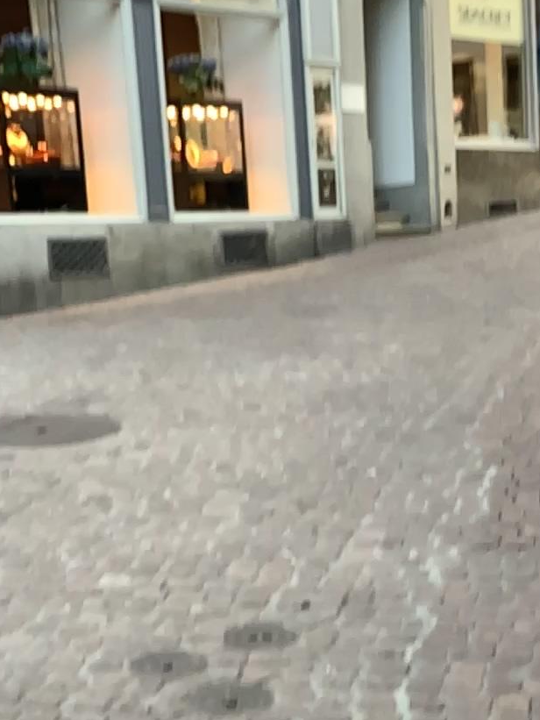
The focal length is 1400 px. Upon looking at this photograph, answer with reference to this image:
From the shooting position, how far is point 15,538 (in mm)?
4618

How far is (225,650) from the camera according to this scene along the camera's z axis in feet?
11.8

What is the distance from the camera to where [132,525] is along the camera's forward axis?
15.6 ft

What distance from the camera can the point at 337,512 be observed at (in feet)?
15.9

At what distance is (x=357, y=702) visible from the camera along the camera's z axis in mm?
3204

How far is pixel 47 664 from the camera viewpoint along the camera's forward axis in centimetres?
353
